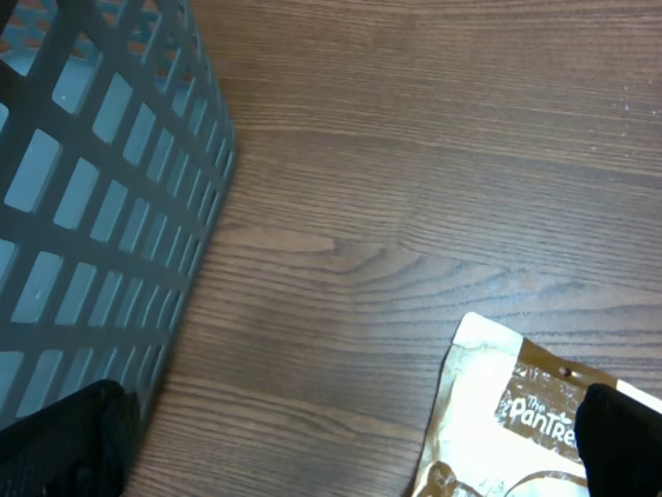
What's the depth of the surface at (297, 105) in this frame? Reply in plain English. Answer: The camera depth at the surface at (297, 105) is 381 mm.
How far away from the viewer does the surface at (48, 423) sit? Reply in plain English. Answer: The z-distance from the camera to the surface at (48, 423) is 74 mm.
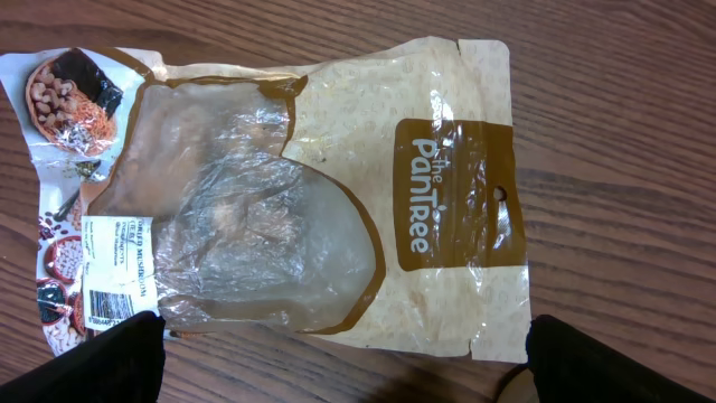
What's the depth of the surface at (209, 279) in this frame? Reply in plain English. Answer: The camera depth at the surface at (209, 279) is 150 mm.
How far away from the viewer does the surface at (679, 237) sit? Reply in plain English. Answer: The z-distance from the camera to the surface at (679, 237) is 180 mm.
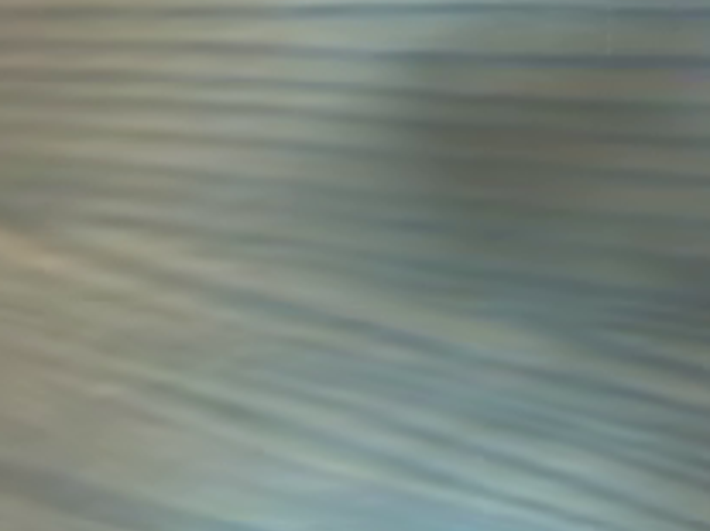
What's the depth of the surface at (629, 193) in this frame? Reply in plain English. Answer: The camera depth at the surface at (629, 193) is 244 mm.
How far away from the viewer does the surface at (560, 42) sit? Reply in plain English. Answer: The z-distance from the camera to the surface at (560, 42) is 239 mm.
